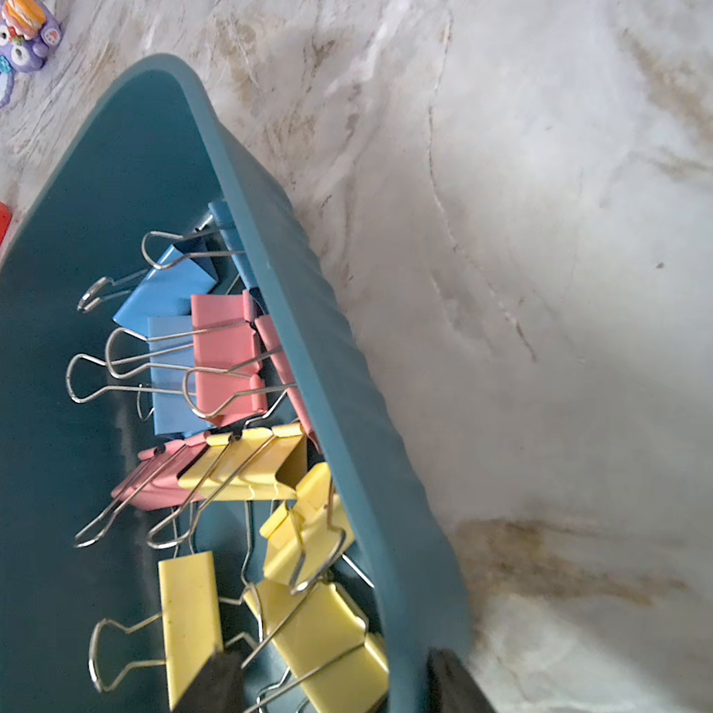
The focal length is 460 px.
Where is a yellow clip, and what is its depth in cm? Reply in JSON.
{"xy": [322, 632], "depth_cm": 14.5}
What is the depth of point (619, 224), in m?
0.130
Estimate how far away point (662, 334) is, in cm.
12.0
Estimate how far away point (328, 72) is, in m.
0.206
